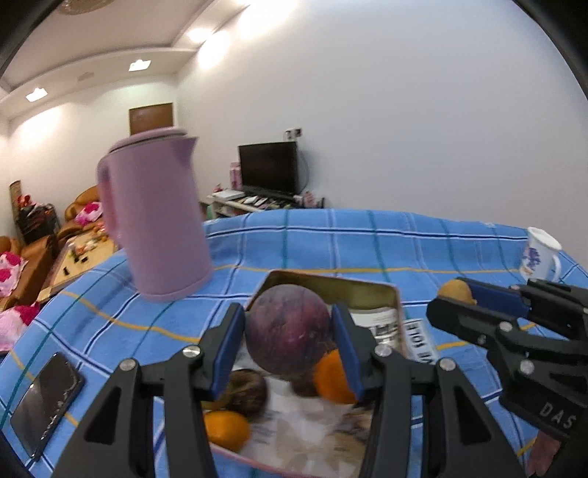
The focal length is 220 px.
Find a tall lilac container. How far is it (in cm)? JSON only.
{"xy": [146, 178], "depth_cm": 22.0}
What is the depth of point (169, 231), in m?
0.260
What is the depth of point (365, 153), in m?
1.371
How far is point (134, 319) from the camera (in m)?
0.241
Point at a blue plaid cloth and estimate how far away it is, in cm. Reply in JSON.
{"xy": [105, 324], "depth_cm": 22.0}
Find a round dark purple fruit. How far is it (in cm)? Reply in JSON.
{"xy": [289, 319], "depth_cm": 10.2}
